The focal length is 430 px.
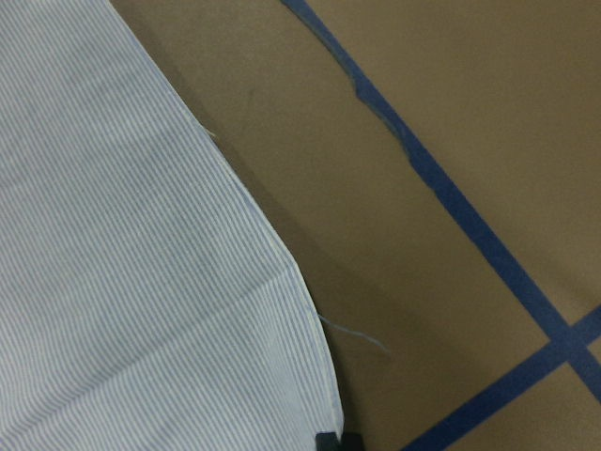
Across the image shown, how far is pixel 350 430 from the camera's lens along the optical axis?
0.618 ft

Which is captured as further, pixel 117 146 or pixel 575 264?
pixel 117 146

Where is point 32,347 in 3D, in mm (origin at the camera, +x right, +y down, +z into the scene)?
(-129, 59, 207)

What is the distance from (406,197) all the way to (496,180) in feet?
0.132

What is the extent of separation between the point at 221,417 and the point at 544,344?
0.468 ft

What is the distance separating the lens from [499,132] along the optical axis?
196 mm

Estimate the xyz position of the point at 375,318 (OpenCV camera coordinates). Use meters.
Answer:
(0.033, 0.042, 0.193)

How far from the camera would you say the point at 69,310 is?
0.207 meters

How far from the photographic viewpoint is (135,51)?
22.1 centimetres

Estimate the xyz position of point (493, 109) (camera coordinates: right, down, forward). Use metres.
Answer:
(0.087, -0.052, 0.198)

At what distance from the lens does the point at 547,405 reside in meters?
0.180

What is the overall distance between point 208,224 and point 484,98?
140 millimetres

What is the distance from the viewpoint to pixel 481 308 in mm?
188

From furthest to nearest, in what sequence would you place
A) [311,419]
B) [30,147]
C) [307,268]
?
1. [30,147]
2. [307,268]
3. [311,419]

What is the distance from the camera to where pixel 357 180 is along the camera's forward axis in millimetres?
201

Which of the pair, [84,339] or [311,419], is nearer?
[311,419]

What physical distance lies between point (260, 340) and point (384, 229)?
2.95 inches

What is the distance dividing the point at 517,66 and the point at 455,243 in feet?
0.285

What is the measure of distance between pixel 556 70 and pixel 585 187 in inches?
2.15

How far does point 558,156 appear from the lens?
0.192 meters

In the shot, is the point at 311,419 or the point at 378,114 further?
the point at 378,114

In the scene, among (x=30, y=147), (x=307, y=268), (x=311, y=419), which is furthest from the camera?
(x=30, y=147)

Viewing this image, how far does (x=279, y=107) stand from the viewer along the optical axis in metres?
0.210
